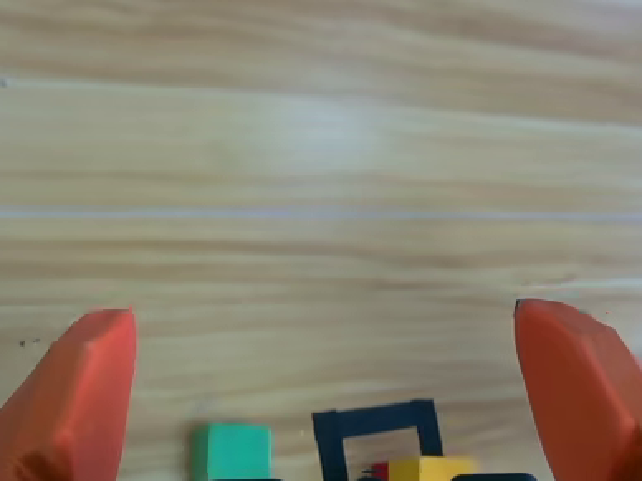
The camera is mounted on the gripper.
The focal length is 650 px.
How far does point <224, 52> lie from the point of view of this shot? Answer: around 53.7 cm
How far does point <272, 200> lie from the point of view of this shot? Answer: around 50.4 cm
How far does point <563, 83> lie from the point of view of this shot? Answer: around 69.2 cm
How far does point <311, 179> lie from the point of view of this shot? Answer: around 52.7 cm
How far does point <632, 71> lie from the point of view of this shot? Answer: around 74.5 cm
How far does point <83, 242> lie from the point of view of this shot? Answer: around 43.4 cm
